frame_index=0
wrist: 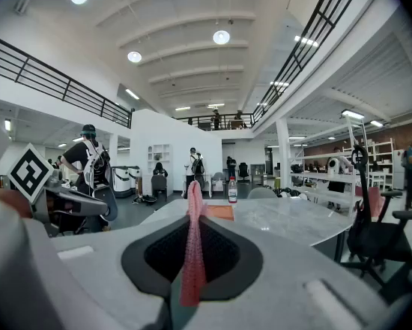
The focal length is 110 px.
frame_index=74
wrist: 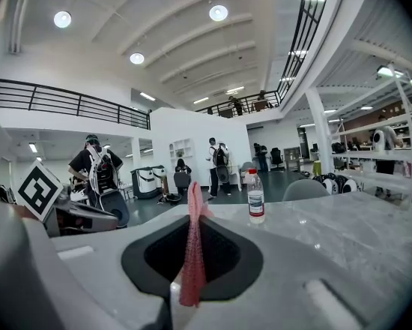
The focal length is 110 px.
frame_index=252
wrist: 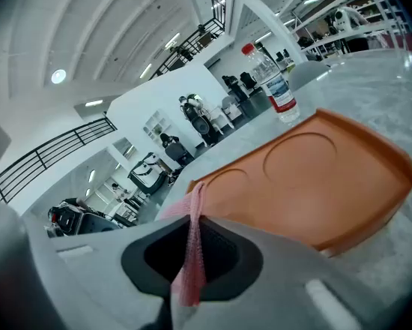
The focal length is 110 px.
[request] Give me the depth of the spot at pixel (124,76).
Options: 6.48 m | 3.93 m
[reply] 3.93 m
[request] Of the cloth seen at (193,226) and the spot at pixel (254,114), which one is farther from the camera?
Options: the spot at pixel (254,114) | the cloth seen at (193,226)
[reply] the spot at pixel (254,114)
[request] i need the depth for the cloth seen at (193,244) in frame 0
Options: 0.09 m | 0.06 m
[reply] 0.09 m
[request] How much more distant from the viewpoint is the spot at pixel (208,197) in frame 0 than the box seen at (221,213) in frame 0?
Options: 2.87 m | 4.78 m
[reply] 2.87 m
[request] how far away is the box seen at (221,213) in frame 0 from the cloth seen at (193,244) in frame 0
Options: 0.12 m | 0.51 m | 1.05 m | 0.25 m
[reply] 0.51 m
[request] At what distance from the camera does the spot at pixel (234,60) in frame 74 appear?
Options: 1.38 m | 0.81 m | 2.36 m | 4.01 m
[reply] 4.01 m
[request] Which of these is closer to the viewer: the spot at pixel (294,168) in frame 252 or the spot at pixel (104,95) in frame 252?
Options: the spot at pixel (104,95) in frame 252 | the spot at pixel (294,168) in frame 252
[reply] the spot at pixel (294,168) in frame 252
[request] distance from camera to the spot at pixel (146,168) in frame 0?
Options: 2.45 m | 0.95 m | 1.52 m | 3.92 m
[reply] 3.92 m
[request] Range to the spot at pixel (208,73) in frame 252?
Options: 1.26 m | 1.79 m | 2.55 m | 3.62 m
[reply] 2.55 m
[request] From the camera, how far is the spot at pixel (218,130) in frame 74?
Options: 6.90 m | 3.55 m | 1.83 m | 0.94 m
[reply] 3.55 m
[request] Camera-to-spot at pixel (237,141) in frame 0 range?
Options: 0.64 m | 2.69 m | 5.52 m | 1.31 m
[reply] 5.52 m
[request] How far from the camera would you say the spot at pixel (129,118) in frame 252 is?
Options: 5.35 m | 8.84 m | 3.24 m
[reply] 3.24 m
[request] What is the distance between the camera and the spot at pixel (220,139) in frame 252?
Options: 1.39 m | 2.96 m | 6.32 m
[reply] 2.96 m
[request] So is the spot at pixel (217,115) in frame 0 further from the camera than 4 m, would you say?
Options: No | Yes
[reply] Yes
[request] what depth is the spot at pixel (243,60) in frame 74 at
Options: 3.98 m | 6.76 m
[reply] 3.98 m
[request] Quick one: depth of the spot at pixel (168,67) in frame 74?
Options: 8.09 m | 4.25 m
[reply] 4.25 m
